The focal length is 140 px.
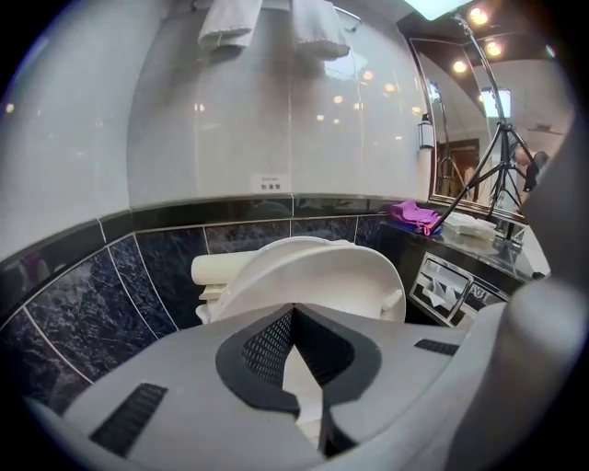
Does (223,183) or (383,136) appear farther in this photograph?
(383,136)

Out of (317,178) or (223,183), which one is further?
(317,178)

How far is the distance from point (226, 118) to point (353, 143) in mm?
357

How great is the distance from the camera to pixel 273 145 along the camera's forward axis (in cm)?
31.0

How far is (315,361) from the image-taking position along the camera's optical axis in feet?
0.25

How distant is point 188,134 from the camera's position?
246 millimetres

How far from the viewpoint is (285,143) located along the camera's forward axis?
1.032 feet

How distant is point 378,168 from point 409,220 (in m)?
0.20

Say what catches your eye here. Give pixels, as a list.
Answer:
- seat (317, 275)

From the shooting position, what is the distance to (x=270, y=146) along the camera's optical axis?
0.31 meters

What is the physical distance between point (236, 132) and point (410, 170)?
2.122 feet

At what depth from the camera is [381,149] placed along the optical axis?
38.5cm

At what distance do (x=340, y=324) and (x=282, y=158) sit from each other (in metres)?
0.35

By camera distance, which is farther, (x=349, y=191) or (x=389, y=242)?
(x=389, y=242)

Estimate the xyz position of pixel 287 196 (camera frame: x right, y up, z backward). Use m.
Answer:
(-0.012, 0.096, -0.355)

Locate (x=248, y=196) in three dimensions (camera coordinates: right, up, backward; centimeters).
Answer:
(-10.8, 9.2, -33.2)

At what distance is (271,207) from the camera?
13.92 inches

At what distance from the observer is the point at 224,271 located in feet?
0.96
